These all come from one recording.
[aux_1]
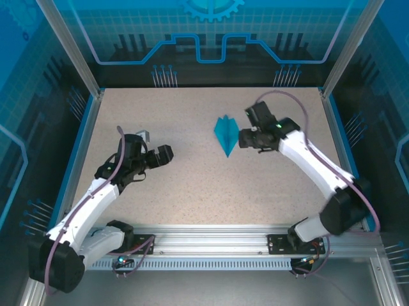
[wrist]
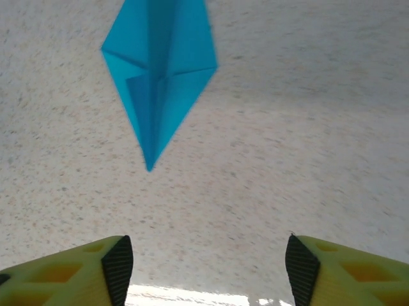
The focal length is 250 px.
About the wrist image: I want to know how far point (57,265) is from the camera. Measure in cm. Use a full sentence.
Measured from the camera, point (57,265) is 7.1 cm away.
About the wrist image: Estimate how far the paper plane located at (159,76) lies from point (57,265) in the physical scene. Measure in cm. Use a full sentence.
The straight-line distance between point (57,265) and the paper plane located at (159,76) is 23.0 cm.
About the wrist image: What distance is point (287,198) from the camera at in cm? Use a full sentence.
Relative to the camera, point (287,198) sits at a depth of 26.4 cm.
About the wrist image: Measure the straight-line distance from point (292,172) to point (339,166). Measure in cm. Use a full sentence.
The straight-line distance between point (292,172) and point (339,166) is 5.0 cm.
